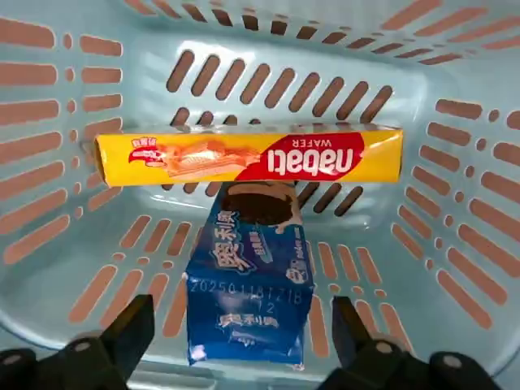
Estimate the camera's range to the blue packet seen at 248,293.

142 mm

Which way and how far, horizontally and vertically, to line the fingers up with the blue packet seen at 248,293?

Right: 2 mm; up: 10 mm

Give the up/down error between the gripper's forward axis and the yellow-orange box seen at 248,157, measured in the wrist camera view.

Up: 71 mm

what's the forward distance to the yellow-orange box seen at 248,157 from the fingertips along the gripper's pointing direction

51 mm

